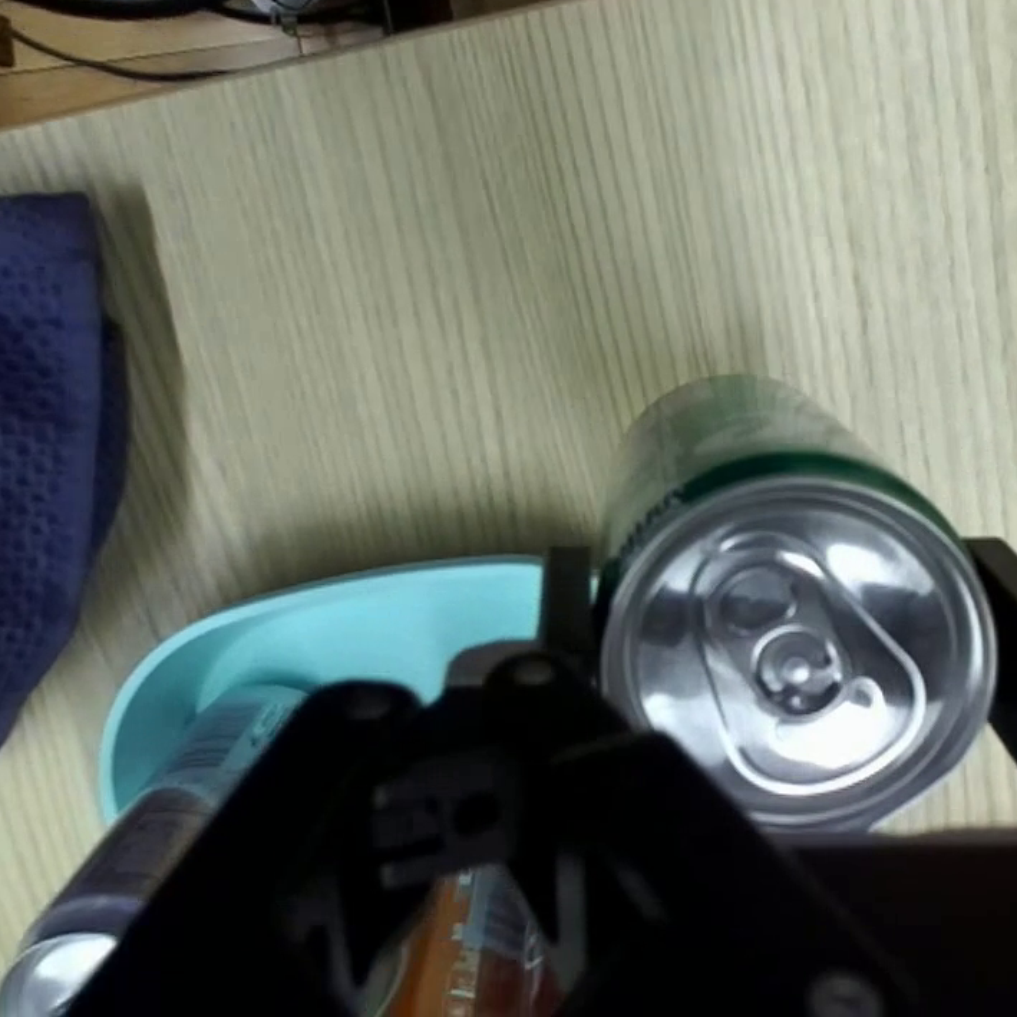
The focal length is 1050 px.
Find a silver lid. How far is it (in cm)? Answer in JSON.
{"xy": [799, 627], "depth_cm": 14.7}
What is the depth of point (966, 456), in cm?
30.0
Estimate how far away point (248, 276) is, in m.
0.293
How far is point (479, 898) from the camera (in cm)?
31.4
